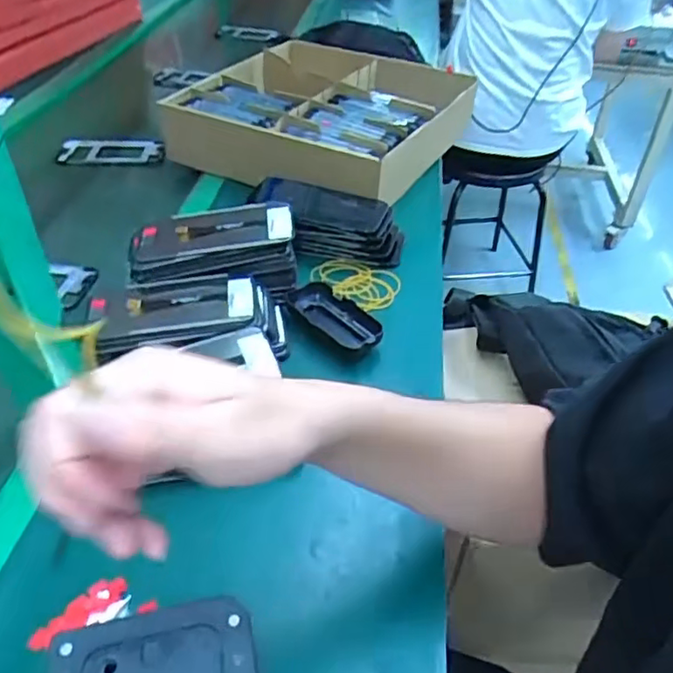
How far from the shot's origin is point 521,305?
0.623m

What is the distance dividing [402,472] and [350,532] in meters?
0.143

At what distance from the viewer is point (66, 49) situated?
137.0cm

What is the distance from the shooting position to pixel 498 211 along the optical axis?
214.4 cm

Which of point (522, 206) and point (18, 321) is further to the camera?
point (522, 206)

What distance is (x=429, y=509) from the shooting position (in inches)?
14.65

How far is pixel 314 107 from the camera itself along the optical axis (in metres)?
0.872

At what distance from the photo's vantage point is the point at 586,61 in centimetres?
159.3

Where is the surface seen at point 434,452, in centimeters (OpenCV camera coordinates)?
(5.4, 6.4, 33.6)

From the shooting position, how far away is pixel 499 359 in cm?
67.2

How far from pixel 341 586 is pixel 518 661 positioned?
41.6 cm

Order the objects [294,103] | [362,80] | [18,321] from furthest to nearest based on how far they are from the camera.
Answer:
[362,80]
[294,103]
[18,321]

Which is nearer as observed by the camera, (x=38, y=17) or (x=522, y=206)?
(x=38, y=17)

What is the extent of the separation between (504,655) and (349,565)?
1.313ft

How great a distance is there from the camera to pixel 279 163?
2.729ft

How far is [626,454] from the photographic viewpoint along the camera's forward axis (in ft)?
1.137

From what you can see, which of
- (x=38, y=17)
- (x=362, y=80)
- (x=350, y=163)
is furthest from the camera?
(x=38, y=17)

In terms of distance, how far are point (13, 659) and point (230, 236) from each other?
394 mm

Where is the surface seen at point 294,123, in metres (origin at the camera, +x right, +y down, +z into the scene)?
(-0.059, -0.295, 0.844)

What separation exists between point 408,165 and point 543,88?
0.861m

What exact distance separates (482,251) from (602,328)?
167.6 cm

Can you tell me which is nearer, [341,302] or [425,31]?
[341,302]

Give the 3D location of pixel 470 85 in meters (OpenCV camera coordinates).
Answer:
(0.220, -0.412, 0.999)
